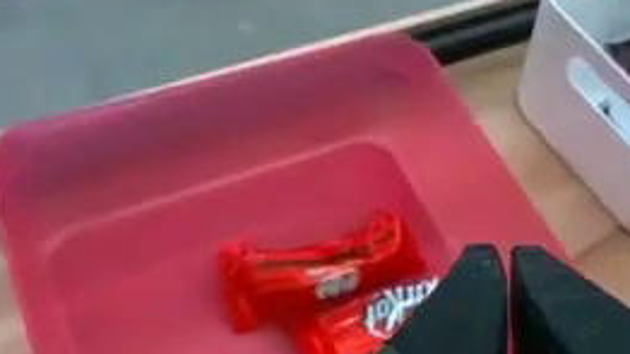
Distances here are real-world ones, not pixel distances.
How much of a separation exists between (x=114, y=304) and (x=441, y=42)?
0.697 ft

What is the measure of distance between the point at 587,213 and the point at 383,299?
0.128 meters

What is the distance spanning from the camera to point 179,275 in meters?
0.350

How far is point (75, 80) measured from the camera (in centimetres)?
149.2

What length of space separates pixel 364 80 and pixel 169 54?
1241mm

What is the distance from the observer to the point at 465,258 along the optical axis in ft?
0.328

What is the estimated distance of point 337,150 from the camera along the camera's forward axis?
15.54 inches

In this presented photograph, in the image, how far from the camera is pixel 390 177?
387 millimetres

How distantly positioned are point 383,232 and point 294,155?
7.0 centimetres

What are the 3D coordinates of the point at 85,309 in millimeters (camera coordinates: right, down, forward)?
(-92, 54, 338)

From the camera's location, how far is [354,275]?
332mm

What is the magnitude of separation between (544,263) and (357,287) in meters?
0.241

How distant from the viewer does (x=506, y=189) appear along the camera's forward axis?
31.6 centimetres

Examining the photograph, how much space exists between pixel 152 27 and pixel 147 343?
1330 millimetres

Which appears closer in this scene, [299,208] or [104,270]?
[104,270]

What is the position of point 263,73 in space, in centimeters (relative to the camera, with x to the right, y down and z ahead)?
(-2.1, -4.4, 33.3)

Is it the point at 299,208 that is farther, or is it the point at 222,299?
the point at 299,208

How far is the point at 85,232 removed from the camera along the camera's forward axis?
357mm

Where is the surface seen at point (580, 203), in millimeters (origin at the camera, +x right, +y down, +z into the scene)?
(138, 14, 390)

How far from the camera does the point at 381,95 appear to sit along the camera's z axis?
1.226 ft
